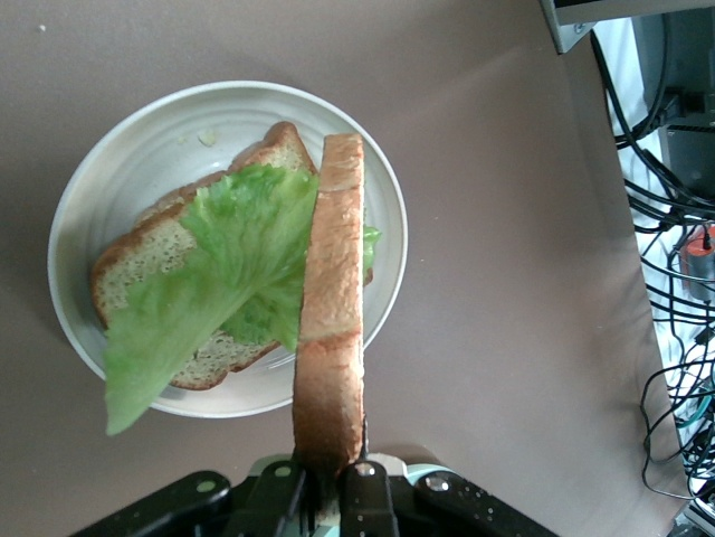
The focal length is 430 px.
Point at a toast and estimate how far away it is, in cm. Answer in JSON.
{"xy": [329, 413], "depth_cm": 11.2}
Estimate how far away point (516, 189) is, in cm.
36.2
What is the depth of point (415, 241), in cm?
33.0
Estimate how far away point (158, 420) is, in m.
0.279
